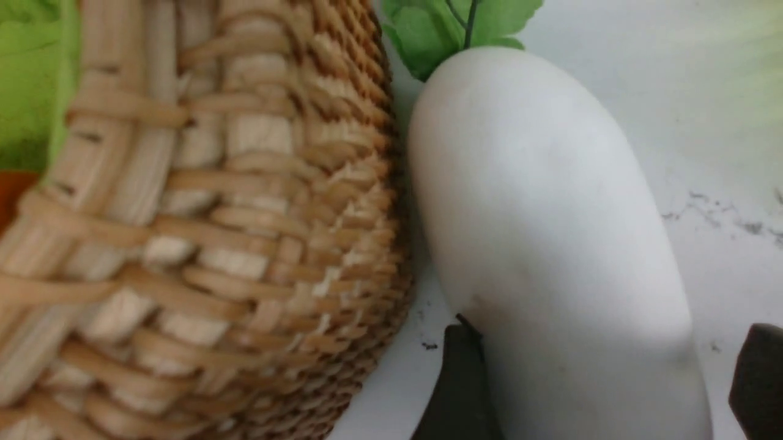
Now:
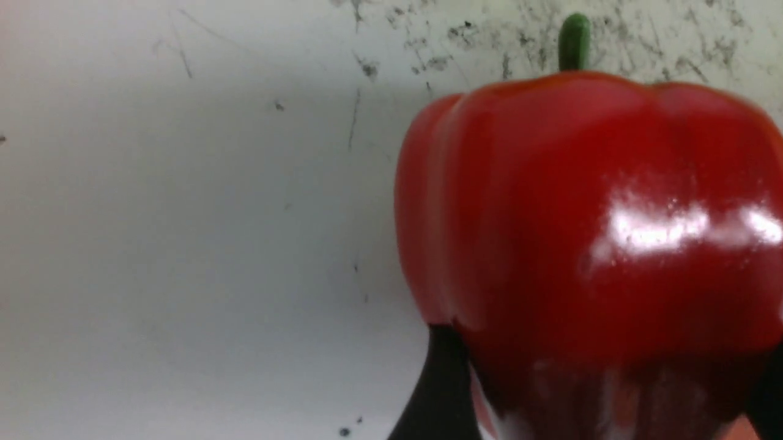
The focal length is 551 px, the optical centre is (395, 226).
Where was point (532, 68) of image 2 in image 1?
out of view
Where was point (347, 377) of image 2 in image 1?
out of view
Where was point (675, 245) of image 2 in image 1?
out of view
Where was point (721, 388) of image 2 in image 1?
moved
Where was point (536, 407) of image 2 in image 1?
moved
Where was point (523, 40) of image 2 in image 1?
out of view
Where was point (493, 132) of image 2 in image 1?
out of view
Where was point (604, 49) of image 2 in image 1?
out of view
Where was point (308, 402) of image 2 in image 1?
out of view
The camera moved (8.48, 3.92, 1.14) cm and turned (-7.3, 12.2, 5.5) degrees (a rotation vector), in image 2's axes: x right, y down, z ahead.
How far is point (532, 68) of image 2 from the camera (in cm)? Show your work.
Same point in image 1: out of view, so can't triangulate
Depth ≈ 15.7 cm
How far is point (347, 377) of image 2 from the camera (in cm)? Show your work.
Same point in image 1: out of view, so can't triangulate
Depth ≈ 14.5 cm
